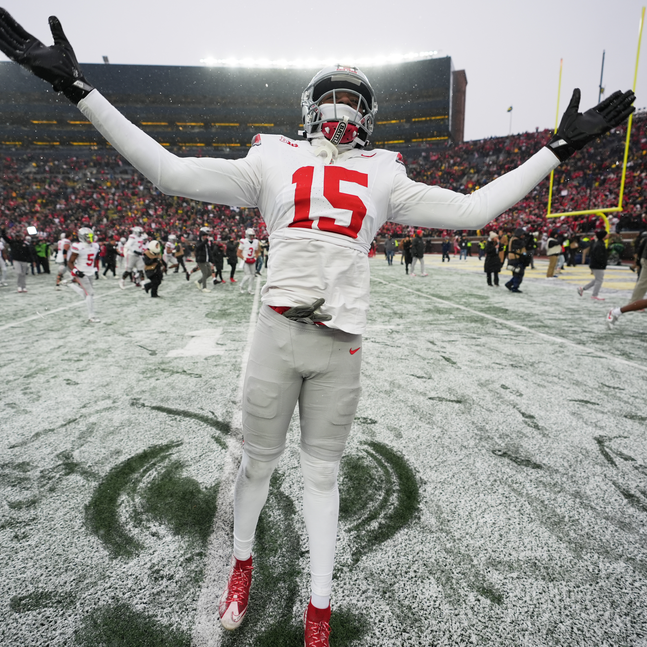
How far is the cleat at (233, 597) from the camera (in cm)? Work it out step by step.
Edge pixels: (248, 558), (230, 629)
Real size ≈ 31.3 cm
Size in the image = sqrt((248 - 230)^2 + (629 - 558)^2) = 73 px
Focal length ≈ 430 px
Distance = focal length * real size / size in the image = 430 * 31.3 / 73 = 184.4 cm
